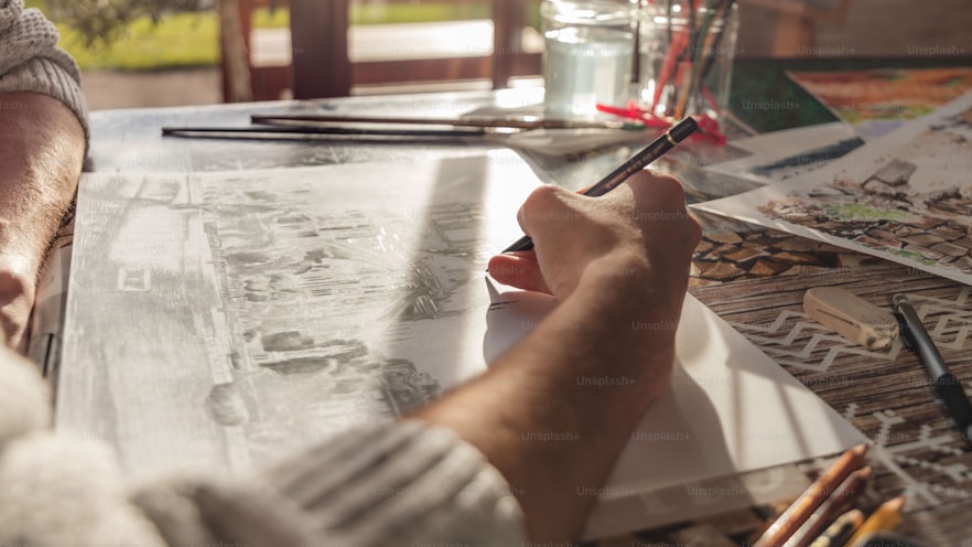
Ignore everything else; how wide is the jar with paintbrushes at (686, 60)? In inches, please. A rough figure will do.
3
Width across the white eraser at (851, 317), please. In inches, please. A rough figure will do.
1
